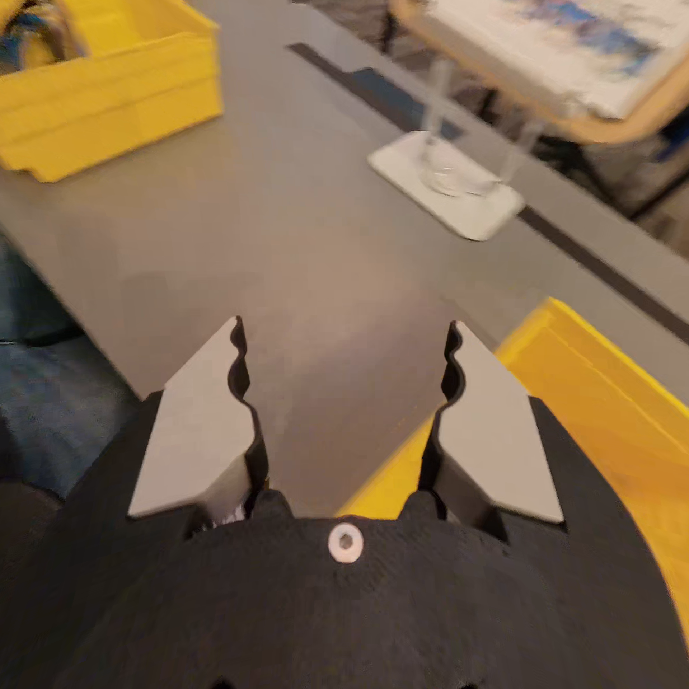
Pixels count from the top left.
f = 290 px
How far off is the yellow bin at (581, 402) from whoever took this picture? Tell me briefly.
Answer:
About 30.1 cm from the camera.
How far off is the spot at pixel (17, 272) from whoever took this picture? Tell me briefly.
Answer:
About 35.1 cm from the camera.
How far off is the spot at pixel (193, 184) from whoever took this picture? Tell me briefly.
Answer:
About 39.4 cm from the camera.
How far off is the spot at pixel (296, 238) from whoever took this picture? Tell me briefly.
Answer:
About 38.6 cm from the camera.
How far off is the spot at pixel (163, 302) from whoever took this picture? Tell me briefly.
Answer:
About 31.7 cm from the camera.
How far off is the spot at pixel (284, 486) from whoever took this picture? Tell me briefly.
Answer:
About 26.2 cm from the camera.
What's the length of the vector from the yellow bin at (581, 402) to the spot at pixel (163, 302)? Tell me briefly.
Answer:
roughly 45.9 cm
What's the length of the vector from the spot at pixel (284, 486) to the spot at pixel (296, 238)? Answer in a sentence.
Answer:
It comes to 29.8 cm.
